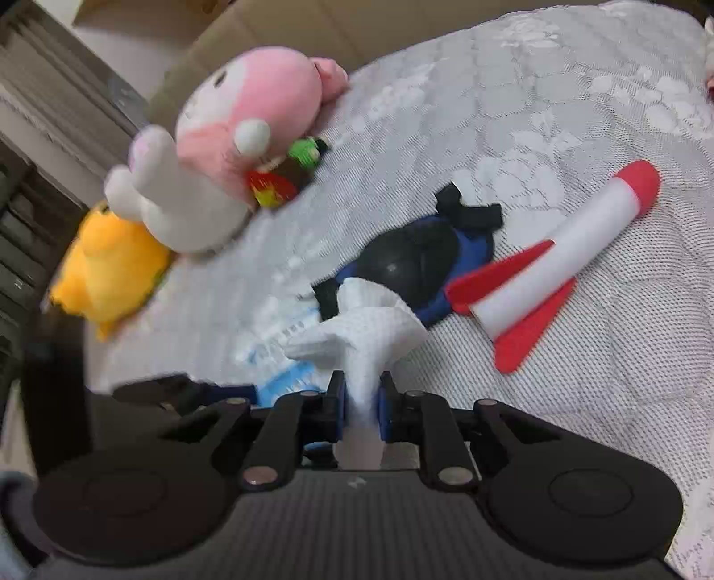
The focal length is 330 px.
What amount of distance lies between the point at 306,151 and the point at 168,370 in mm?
356

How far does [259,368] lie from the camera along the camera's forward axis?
296 mm

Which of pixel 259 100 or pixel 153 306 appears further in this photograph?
pixel 153 306

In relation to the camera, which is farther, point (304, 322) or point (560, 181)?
point (304, 322)

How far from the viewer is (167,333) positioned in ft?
1.514

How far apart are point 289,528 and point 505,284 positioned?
169 mm

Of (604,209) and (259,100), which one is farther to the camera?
(259,100)

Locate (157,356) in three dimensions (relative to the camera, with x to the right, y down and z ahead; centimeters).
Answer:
(-31.4, 8.2, 44.9)

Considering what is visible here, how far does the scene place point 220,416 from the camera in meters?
0.078

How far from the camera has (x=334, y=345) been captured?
134mm

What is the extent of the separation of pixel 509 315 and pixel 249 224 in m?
0.395

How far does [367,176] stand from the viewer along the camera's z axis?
35.6 centimetres

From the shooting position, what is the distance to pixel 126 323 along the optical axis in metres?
0.643

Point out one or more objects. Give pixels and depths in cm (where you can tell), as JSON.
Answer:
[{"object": "red-and-white foam rocket", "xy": [557, 254], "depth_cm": 16.4}, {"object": "white textured cloth", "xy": [366, 330], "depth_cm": 13.0}, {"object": "pack", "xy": [282, 361]}]

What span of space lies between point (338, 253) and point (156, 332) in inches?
15.04

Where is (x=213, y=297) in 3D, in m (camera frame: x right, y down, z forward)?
(-0.194, -0.009, 0.416)

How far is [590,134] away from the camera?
0.208 m

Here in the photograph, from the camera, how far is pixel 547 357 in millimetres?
166
